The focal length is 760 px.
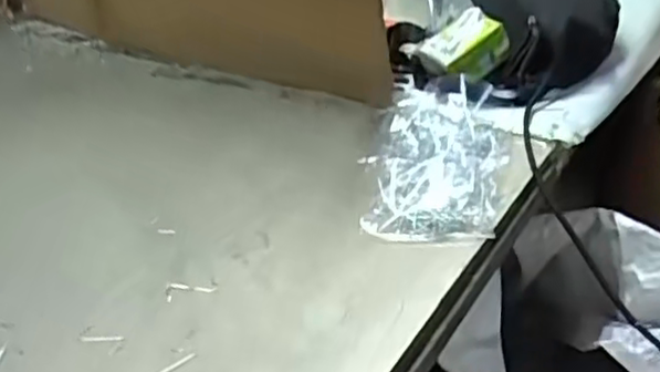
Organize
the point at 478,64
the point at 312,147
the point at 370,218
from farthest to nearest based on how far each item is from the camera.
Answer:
the point at 478,64 → the point at 312,147 → the point at 370,218

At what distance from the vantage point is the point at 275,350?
0.48m

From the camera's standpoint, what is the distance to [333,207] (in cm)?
59.3

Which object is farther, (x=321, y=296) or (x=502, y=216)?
(x=502, y=216)

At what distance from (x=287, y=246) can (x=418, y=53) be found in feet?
1.04

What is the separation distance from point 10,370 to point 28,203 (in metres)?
0.19

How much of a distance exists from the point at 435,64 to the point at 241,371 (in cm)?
41.7

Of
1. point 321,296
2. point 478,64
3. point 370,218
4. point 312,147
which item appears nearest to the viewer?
point 321,296

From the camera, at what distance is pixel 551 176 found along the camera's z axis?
657 mm

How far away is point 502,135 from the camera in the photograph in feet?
2.21

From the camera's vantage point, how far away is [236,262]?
55.5 cm

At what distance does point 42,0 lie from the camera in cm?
99.2

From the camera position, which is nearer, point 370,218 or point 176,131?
point 370,218

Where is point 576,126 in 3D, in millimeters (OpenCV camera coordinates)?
(229, -56, 692)

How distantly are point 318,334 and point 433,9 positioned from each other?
44.8 centimetres

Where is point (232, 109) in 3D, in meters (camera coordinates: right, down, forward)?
(-0.089, -0.071, 0.750)

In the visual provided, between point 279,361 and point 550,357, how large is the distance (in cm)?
38.3

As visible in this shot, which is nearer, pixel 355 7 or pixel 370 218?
pixel 370 218

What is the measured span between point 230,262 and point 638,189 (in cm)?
61.5

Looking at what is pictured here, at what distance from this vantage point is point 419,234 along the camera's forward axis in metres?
0.56

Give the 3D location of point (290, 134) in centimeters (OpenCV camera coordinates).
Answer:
(-3.3, -4.4, 69.5)

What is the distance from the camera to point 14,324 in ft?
1.69

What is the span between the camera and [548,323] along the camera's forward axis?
39.20 inches
